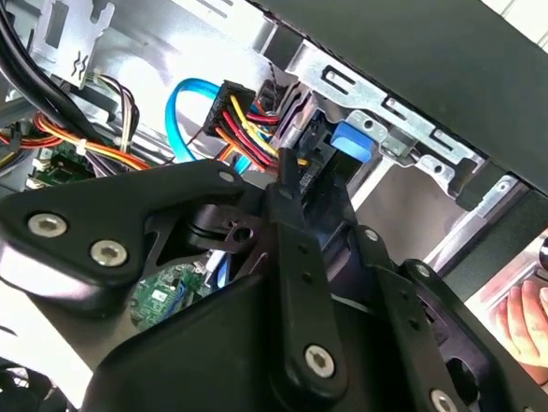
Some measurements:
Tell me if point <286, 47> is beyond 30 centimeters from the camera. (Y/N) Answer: N.
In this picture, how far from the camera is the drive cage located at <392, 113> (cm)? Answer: 13.0
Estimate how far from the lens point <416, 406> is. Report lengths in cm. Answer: 6.5
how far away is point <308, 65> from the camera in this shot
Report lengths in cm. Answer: 12.3
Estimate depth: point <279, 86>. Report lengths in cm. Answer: 26.2
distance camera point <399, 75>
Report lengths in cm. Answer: 11.9
